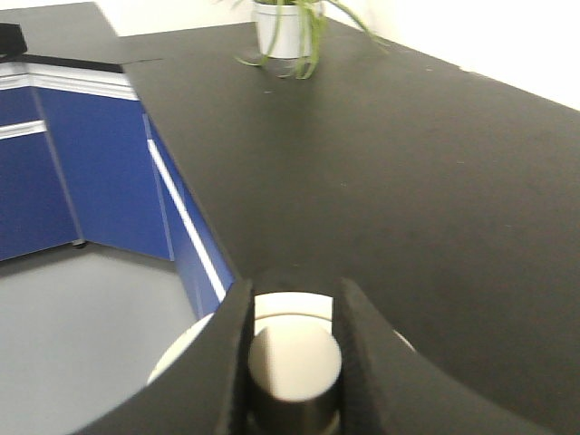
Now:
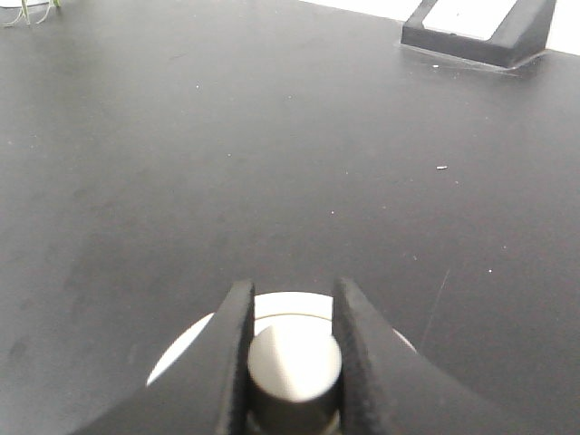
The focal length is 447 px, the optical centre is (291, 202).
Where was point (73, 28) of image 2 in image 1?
[337, 90]
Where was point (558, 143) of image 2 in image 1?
out of view
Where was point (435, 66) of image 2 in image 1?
out of view
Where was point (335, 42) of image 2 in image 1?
[567, 143]
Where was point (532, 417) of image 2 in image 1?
out of view
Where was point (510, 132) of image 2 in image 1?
out of view
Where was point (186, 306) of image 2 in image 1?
[520, 331]
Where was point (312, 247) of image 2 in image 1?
out of view
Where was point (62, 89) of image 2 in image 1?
[358, 148]
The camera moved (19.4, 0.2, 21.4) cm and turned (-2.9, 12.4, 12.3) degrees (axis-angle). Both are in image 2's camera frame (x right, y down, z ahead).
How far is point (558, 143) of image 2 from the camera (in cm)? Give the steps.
In image 1: out of view, so can't triangulate
Estimated depth ~ 36.9 cm
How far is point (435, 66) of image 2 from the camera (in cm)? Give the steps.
In image 1: out of view, so can't triangulate
Estimated depth ~ 51.7 cm
